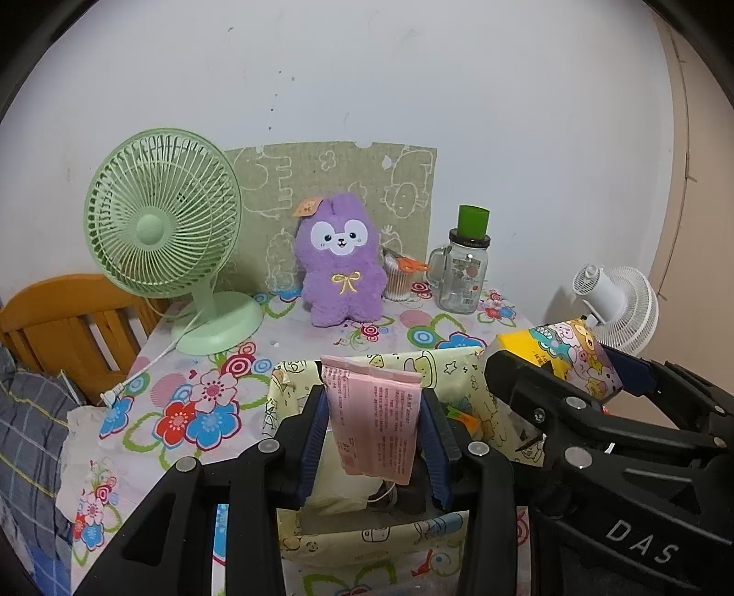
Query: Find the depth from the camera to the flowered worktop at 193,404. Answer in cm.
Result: roughly 29.3 centimetres
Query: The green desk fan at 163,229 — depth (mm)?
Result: roughly 229 millimetres
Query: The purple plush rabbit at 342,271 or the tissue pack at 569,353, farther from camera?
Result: the purple plush rabbit
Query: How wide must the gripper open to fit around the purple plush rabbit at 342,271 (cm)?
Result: roughly 12.5 centimetres
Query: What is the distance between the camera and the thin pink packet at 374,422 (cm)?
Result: roughly 10.9 centimetres
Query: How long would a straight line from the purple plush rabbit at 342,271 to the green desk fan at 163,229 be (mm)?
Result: roughly 259 millimetres
